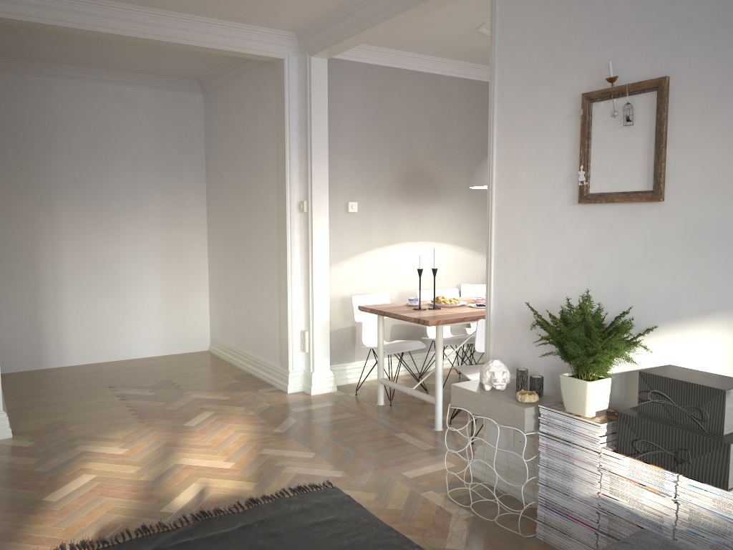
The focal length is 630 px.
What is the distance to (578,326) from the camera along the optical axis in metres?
2.45

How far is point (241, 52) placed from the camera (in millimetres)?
4689

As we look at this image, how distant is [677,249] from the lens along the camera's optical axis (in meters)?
2.41

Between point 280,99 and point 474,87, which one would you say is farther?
point 474,87

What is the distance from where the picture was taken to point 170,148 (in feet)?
21.0

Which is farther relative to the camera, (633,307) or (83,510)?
(83,510)

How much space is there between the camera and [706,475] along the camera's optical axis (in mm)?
2108

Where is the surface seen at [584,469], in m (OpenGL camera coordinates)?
(0.87, -0.73, -2.52)

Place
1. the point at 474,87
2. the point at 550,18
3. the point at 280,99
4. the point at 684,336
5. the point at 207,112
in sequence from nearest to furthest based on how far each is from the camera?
the point at 684,336 → the point at 550,18 → the point at 280,99 → the point at 474,87 → the point at 207,112

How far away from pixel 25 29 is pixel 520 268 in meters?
4.07

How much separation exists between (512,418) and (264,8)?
313cm

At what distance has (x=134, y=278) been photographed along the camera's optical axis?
6.32 meters

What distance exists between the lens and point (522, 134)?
3041 mm

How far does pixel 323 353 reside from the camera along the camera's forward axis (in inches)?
200

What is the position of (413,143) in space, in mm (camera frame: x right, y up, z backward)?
(412, 1241, -5572)

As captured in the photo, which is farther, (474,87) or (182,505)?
(474,87)

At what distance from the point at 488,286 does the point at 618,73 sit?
46.5 inches

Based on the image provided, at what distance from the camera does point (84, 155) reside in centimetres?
598

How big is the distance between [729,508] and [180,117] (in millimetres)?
5865

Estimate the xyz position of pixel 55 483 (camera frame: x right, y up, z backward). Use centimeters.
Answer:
(-163, -104, -334)

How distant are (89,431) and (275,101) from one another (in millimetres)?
2813

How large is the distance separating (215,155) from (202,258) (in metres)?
1.09

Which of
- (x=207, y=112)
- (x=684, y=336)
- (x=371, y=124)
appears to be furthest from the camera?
(x=207, y=112)
